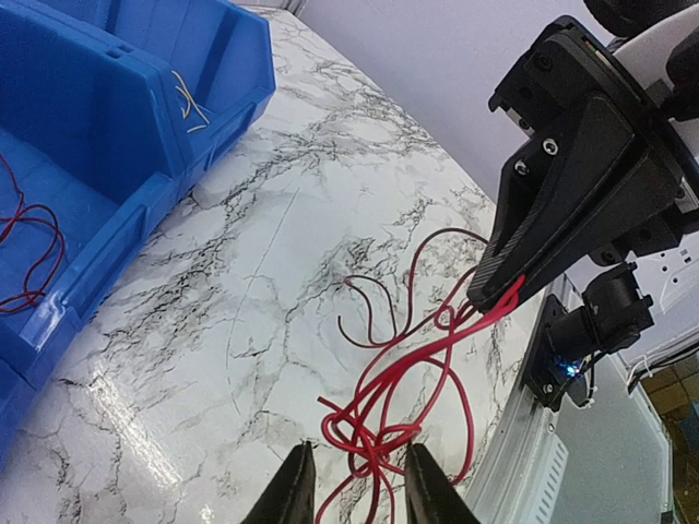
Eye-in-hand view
**Question:** Relative to the camera, is the point at column 82, row 277 farther off than the point at column 50, row 187? Write 1 for yes and 0 for no.
**Answer:** 0

**Question:** distance from camera to the point at column 637, row 147?
**Answer:** Roughly 9.5 cm from the viewpoint.

**Question:** Identify whichever of the table @ column 273, row 251 and the point at column 399, row 59 lies farther from the camera.
**Answer:** The point at column 399, row 59 is the farther one.

**Question:** At what distance from the camera does the point at column 394, row 502 appear?
**Answer:** 22.2 cm from the camera.

